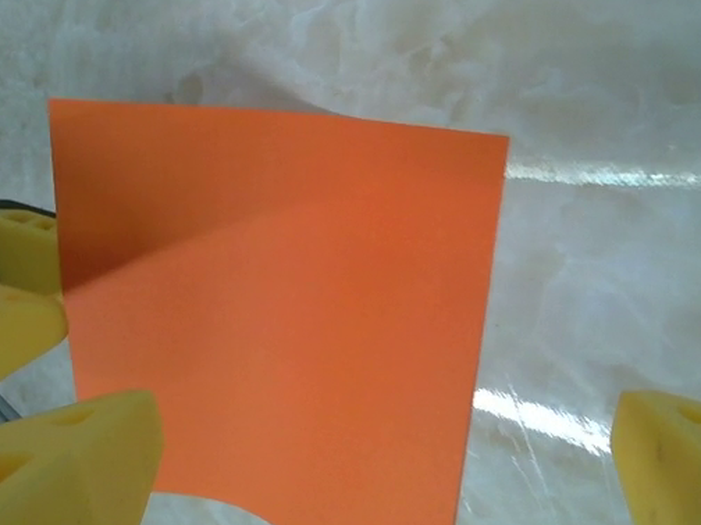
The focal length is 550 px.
Operator: In the direction the gripper is pointing, how far off is the orange paper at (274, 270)?
A. 10.9 cm
B. 4.5 cm
C. 7.0 cm
Robot: A.
Operator: Camera view: the orange paper left or right of the gripper?
A. right
B. left
Robot: B.
